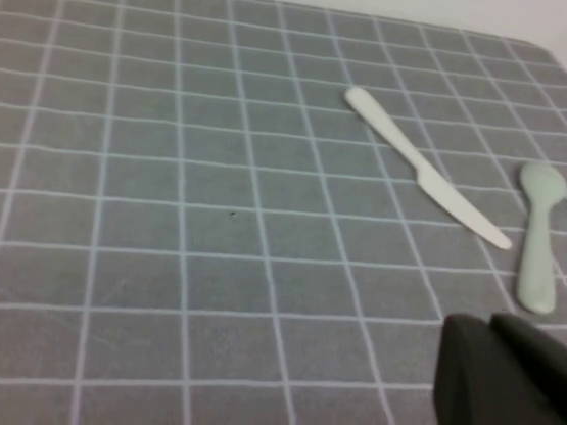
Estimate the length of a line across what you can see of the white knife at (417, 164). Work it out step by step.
Actual size ≈ 17.4 cm
Opposite edges: (346, 90), (496, 246)
Size in pixels = √((496 − 346)² + (246 − 90)²) = 216 px
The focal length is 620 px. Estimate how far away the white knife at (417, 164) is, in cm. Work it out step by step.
Distance = focal length × actual size / size in pixels = 620 × 17.4 / 216 = 49.9 cm
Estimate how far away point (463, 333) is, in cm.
10.5
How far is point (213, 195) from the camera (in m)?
0.40
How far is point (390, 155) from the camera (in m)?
0.49
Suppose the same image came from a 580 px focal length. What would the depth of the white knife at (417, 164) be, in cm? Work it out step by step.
Distance = focal length × actual size / size in pixels = 580 × 17.4 / 216 = 46.7 cm
